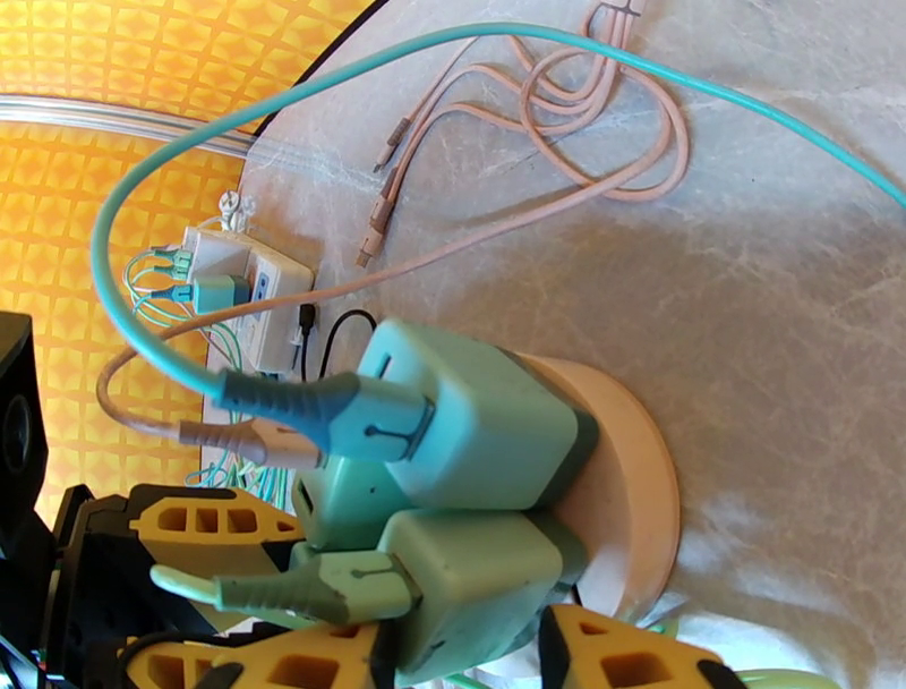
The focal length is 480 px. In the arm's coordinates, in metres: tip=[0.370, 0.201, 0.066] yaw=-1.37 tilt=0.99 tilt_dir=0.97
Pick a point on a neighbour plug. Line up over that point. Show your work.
Neighbour plug: pixel (487, 579)
Where the gripper would land: (478, 608)
Gap right in the image ≈ 0.008 m
Gap up in the image ≈ 0.009 m
Image right, in the arm's axes = (cos(yaw), sin(yaw)) = (cos(-1.37), sin(-1.37)) = (0.199, -0.980)
Image up, in the arm's axes = (-sin(yaw), cos(yaw)) = (0.980, 0.199)
Move = gap right × image right + gap up × image up = 0.008 × (0.199, -0.980) + 0.009 × (0.980, 0.199) = (0.010, -0.006) m
New position = tip + move = (0.370, 0.201) + (0.010, -0.006) = (0.380, 0.195) m
Distance to move = √(0.010² + (-0.006)²) = 0.012 m
Lined up before the move (within 0.02 m)? 0.012 < 0.02, so yes
